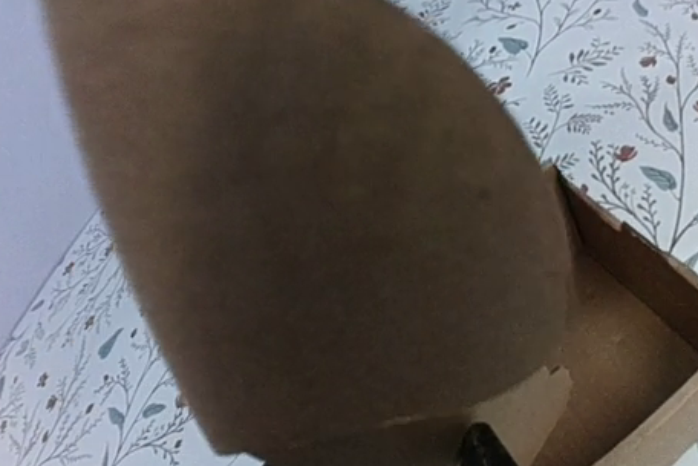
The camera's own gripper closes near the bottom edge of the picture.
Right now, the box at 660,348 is 13.4 centimeters from the gripper tips.
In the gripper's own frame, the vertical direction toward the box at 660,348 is down.
